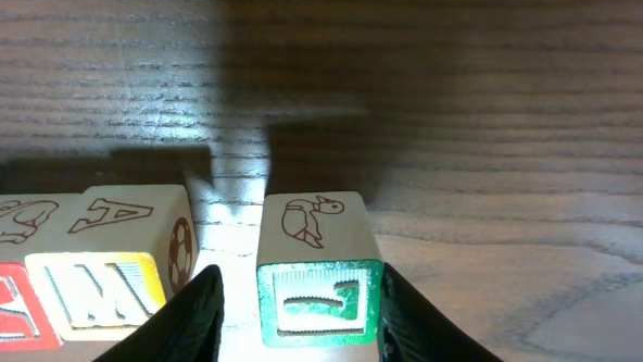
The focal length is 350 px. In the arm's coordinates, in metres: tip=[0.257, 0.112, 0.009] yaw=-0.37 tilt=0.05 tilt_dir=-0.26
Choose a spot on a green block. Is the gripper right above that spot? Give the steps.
Green block: pixel (318, 270)
Where the gripper would land: (291, 294)
Offset right in the picture ≈ 0.007 m
Offset up in the picture ≈ 0.016 m
Picture right, in the arm's axes = (cos(yaw), sin(yaw)) = (cos(-0.37), sin(-0.37)) = (0.932, -0.362)
Picture up, in the arm's axes = (-sin(yaw), cos(yaw)) = (0.362, 0.932)
Move = offset right × picture right + offset up × picture up = 0.007 × (0.932, -0.362) + 0.016 × (0.362, 0.932) = (0.012, 0.012) m
Goal = tip + move = (0.257, 0.112) + (0.012, 0.012) = (0.269, 0.124) m
Length of the move = √(0.012² + 0.012²) = 0.017 m
Lined up (within 0.02 m)? 0.017 < 0.02, so yes
